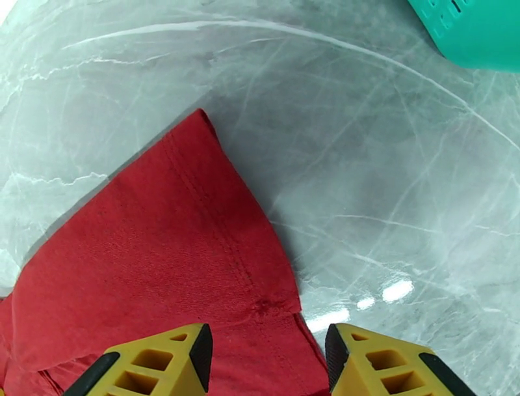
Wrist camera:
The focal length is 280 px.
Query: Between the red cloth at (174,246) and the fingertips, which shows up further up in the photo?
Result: the red cloth at (174,246)
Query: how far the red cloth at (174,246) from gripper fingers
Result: 2.6 inches
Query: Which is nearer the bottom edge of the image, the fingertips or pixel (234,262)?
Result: the fingertips
